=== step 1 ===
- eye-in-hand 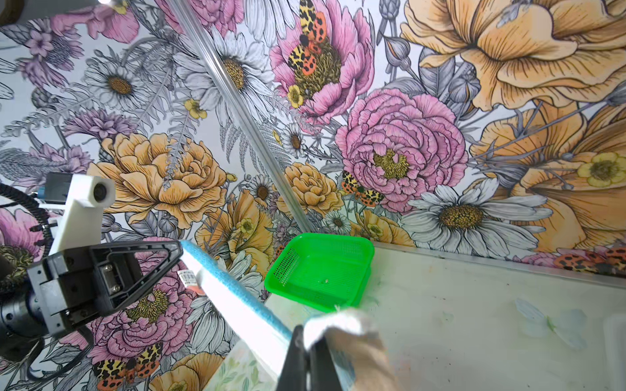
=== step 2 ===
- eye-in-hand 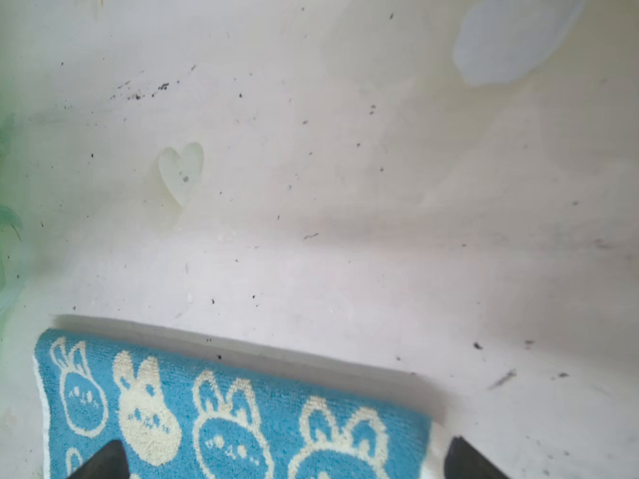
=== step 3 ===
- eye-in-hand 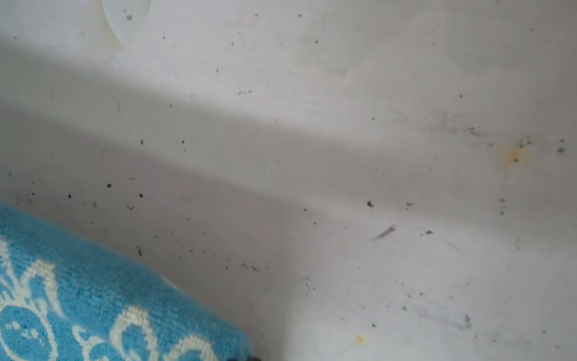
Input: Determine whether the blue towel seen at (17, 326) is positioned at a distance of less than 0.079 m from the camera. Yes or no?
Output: no
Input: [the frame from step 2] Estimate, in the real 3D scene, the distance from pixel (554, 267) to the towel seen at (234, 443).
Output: Just about 0.161 m.
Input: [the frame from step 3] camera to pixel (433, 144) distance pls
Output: 0.155 m.
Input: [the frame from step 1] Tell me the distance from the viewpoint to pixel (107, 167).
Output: I'd say 0.578 m.
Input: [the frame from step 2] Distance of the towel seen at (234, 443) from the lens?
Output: The camera is 0.158 m from the towel seen at (234, 443).
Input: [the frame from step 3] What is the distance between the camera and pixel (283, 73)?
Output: It's about 0.164 m away.
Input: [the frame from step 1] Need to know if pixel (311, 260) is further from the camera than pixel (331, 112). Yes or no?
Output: yes
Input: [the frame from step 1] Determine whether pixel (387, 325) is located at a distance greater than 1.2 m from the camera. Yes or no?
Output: no
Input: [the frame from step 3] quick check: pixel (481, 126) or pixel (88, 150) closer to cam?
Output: Pixel (481, 126), by the look of it.
